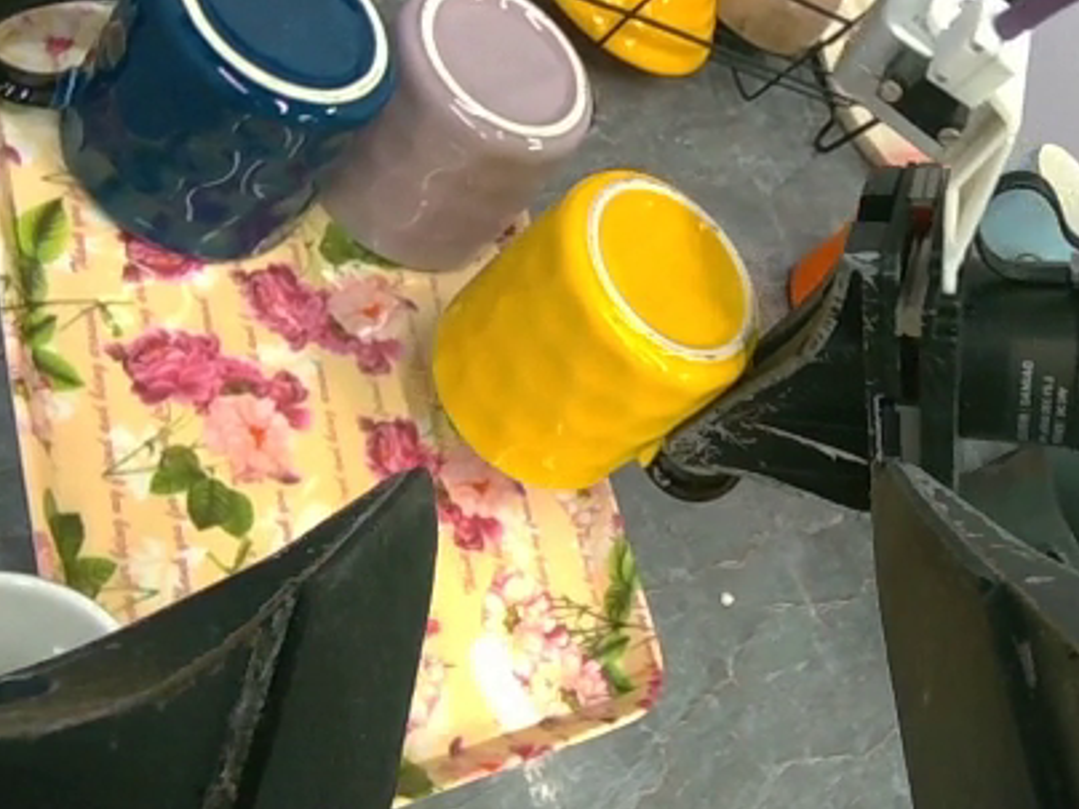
Would it be a mistake to describe the black handle as being to the left of the blue mug at x=233, y=73 in this photo?
Answer: no
Which piece, right or left, would the yellow mug at x=602, y=332 land in if the picture were sliced top to bottom at a point between the yellow mug at x=602, y=332 and the black handle?
Answer: right
If this photo were rotated a full 360 degrees, would the blue mug at x=233, y=73 end up to the left or right of the yellow mug at x=602, y=332?
Answer: left
